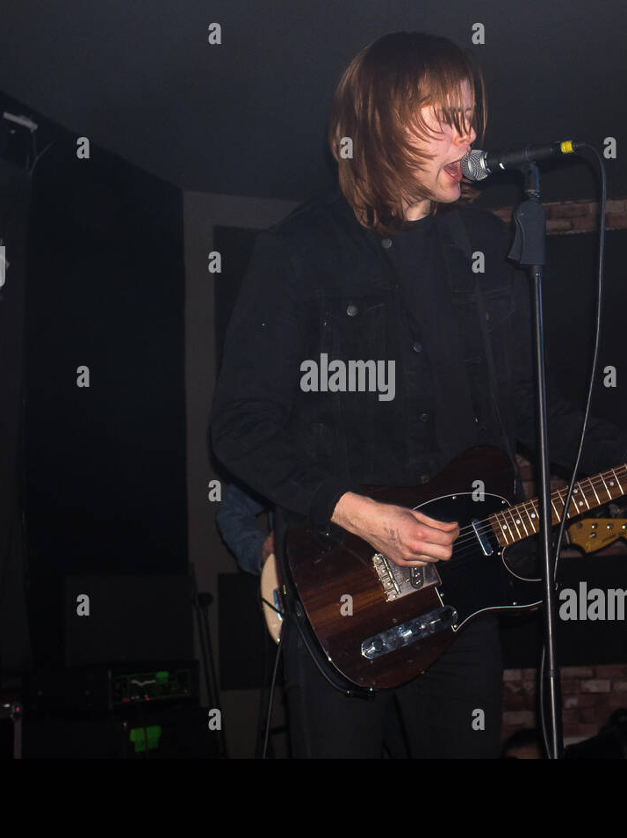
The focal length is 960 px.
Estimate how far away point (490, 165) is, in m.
1.75
